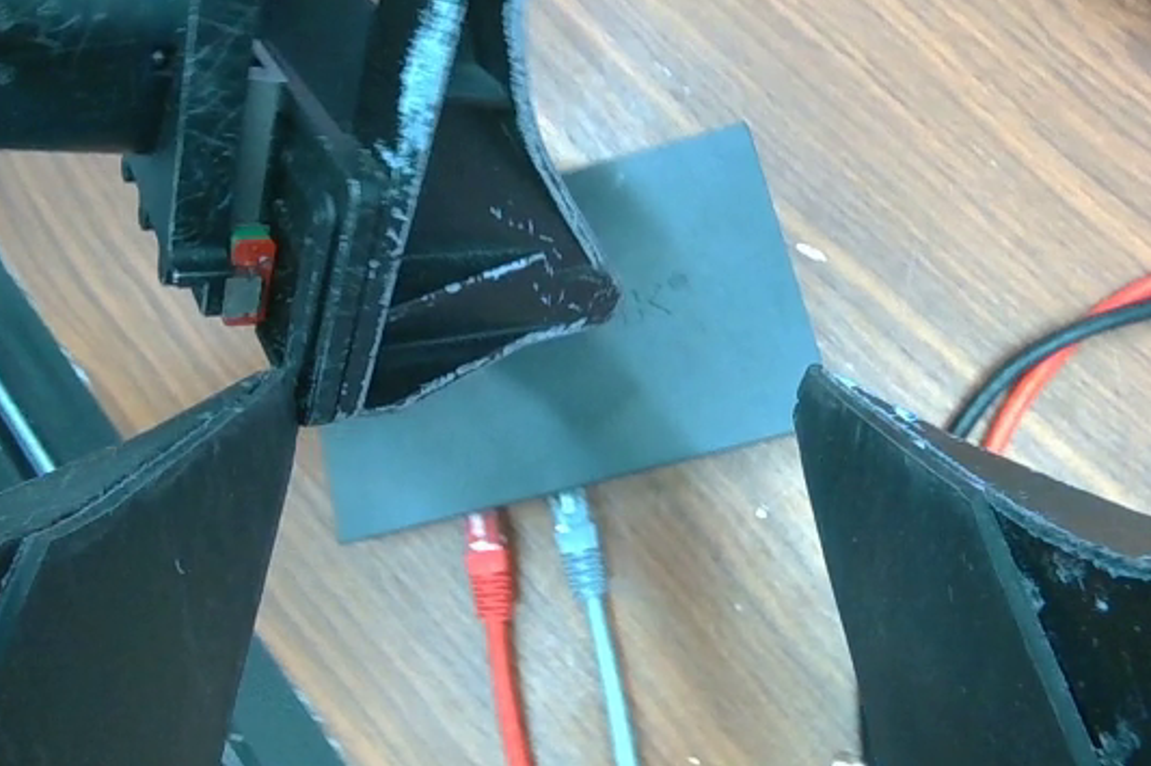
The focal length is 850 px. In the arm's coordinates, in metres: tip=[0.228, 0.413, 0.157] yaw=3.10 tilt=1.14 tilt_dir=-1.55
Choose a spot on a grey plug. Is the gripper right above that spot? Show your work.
Grey plug: at (577, 534)
Where the gripper would land: (597, 443)
Offset right in the image ≈ -0.008 m
Offset up in the image ≈ -0.026 m
Image right, in the arm's axes = (cos(yaw), sin(yaw)) = (cos(3.10), sin(3.10)) = (-0.999, 0.042)
Image up, in the arm's axes = (-sin(yaw), cos(yaw)) = (-0.042, -0.999)
Move = offset right * image right + offset up * image up = -0.008 * (-0.999, 0.042) + (-0.026) * (-0.042, -0.999) = (0.009, 0.026) m
Goal = tip + move = (0.228, 0.413) + (0.009, 0.026) = (0.237, 0.439) m
Distance to move = sqrt(0.009^2 + 0.026^2) = 0.028 m
Lined up (within 0.02 m)? 0.028 >= 0.02, so no
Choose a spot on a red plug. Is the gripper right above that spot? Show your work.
Red plug: at (489, 551)
Where the gripper would land: (597, 443)
Offset right in the image ≈ -0.036 m
Offset up in the image ≈ -0.033 m
Image right, in the arm's axes = (cos(yaw), sin(yaw)) = (cos(3.10), sin(3.10)) = (-0.999, 0.042)
Image up, in the arm's axes = (-sin(yaw), cos(yaw)) = (-0.042, -0.999)
Move = offset right * image right + offset up * image up = -0.036 * (-0.999, 0.042) + (-0.033) * (-0.042, -0.999) = (0.037, 0.031) m
Goal = tip + move = (0.228, 0.413) + (0.037, 0.031) = (0.265, 0.444) m
Distance to move = sqrt(0.037^2 + 0.031^2) = 0.048 m
Lined up (within 0.02 m)? 0.048 >= 0.02, so no
